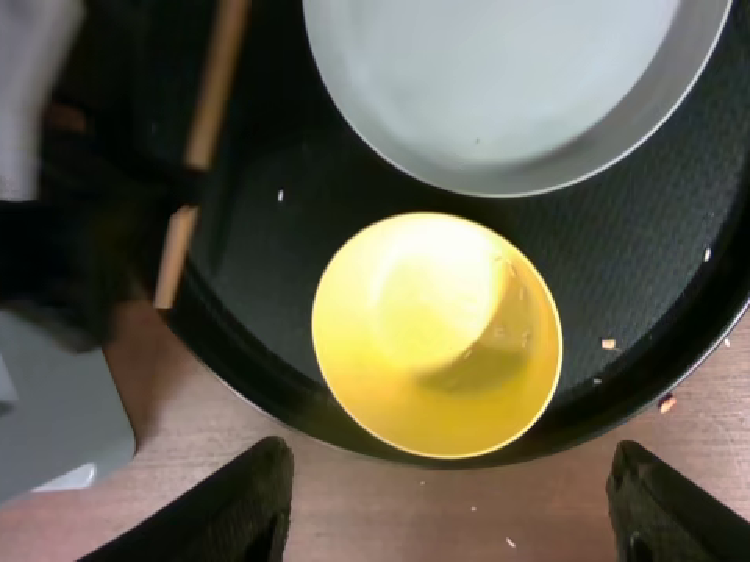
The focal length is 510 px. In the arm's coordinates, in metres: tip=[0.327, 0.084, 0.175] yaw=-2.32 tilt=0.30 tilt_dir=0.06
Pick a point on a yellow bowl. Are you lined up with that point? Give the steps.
Yellow bowl: at (438, 337)
Where the gripper would land: (521, 280)
Offset right in the picture ≈ -0.047 m
Offset up in the picture ≈ -0.040 m
Picture right, in the arm's axes = (cos(yaw), sin(yaw)) = (cos(-2.32), sin(-2.32)) = (-0.681, -0.732)
Picture up, in the arm's axes = (-sin(yaw), cos(yaw)) = (0.732, -0.681)
Move = offset right * picture right + offset up * picture up = -0.047 * (-0.681, -0.732) + (-0.040) * (0.732, -0.681) = (0.003, 0.062) m
New position = tip + move = (0.327, 0.084) + (0.003, 0.062) = (0.330, 0.146) m
Distance to move = sqrt(0.003^2 + 0.062^2) = 0.062 m
Lined up (within 0.02 m)? 0.062 >= 0.02, so no
